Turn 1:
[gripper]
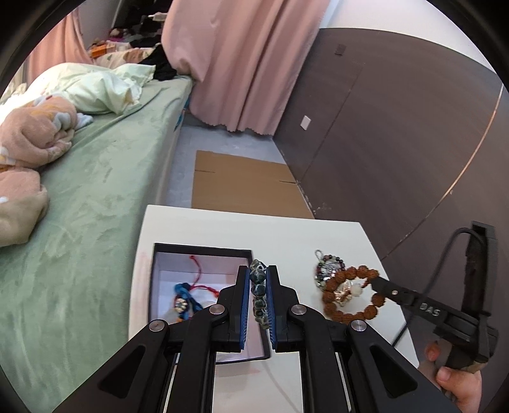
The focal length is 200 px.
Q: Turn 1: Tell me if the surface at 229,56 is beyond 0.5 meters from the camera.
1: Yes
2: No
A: 1
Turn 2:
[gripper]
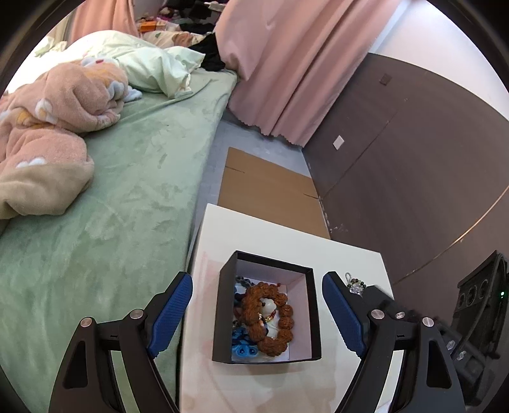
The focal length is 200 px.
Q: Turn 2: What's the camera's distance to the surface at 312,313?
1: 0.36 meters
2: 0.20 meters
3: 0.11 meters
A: 2
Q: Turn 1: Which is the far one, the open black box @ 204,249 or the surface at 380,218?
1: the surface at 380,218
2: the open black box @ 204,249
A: 1
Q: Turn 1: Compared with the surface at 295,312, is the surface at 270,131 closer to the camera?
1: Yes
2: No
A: 2
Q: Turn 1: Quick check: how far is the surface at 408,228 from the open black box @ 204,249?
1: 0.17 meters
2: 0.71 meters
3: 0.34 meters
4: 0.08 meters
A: 2
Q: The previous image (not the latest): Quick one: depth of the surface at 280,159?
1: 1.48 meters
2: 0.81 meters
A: 1
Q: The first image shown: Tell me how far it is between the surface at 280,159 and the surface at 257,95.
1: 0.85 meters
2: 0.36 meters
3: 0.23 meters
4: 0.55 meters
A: 4
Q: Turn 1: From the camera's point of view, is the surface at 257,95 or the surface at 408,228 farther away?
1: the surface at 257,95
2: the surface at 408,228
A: 1
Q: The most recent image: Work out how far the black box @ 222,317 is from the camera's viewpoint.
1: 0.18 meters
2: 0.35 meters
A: 1
